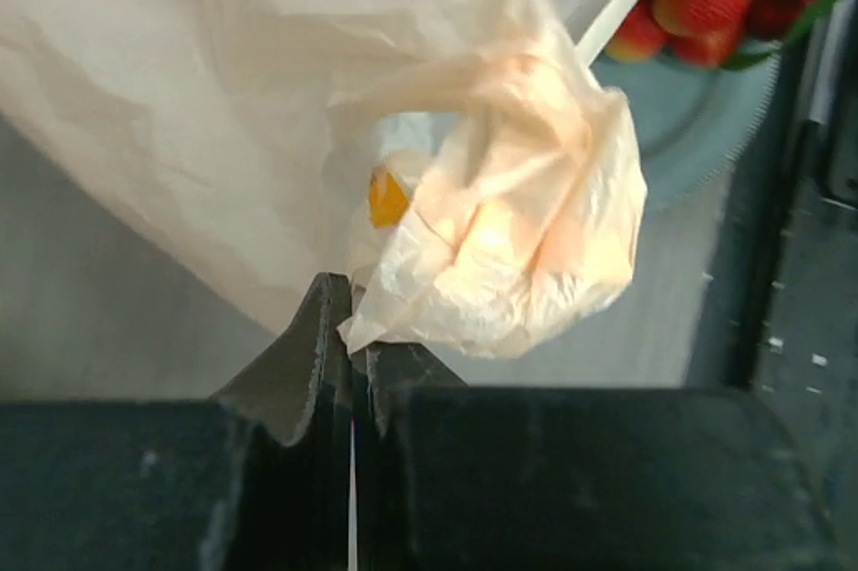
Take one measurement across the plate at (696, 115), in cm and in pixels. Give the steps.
Real size ≈ 7.4 cm
Opposite edges: (685, 65), (685, 195)
Size in the image = 195 - 65 = 130 px
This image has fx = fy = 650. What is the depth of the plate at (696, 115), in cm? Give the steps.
Distance from the camera = focal length · real size / size in the image = 650 · 7.4 / 130 = 37.0 cm
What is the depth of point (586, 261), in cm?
11.4
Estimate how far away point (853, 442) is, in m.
0.367
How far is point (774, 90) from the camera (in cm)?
39.1
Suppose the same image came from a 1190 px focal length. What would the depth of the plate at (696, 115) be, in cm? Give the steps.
Distance from the camera = focal length · real size / size in the image = 1190 · 7.4 / 130 = 67.7 cm
